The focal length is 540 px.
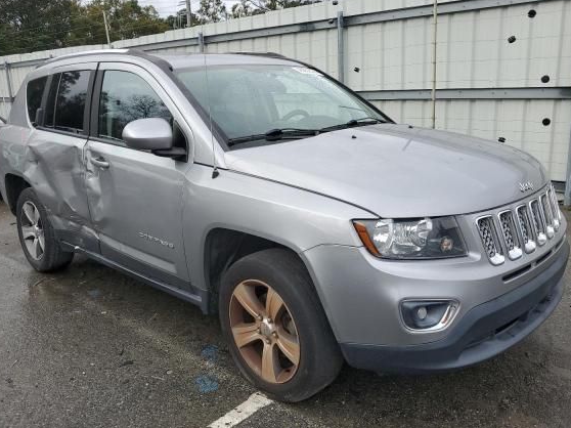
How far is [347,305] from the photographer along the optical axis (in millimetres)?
2316

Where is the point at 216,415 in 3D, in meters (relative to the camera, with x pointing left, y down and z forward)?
(0.35, 1.02, 2.76)

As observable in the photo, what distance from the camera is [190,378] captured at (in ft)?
10.2

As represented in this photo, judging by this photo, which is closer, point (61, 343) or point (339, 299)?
point (339, 299)

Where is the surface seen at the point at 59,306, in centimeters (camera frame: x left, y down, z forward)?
(175, 72, 424)

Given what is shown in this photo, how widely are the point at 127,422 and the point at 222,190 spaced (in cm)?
126

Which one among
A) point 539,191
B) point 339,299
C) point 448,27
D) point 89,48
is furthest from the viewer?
point 89,48

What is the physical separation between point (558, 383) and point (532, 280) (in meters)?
0.80

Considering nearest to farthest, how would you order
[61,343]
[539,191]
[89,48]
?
1. [539,191]
2. [61,343]
3. [89,48]

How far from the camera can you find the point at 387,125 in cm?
366

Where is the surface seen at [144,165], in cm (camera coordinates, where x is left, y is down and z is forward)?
(84, -29, 327)

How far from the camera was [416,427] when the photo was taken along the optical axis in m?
2.60

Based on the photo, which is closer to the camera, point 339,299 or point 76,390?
point 339,299

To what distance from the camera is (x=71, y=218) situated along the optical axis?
4.12m

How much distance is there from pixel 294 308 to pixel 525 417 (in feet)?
4.22

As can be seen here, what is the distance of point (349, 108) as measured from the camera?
3.86 meters

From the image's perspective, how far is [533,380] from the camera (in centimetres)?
295

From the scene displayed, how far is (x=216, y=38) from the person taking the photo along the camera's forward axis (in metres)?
9.85

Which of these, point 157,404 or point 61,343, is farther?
point 61,343

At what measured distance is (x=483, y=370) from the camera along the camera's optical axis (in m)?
3.06

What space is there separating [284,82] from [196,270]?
58.6 inches

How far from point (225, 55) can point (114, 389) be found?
230cm

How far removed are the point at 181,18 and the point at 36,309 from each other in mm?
46411
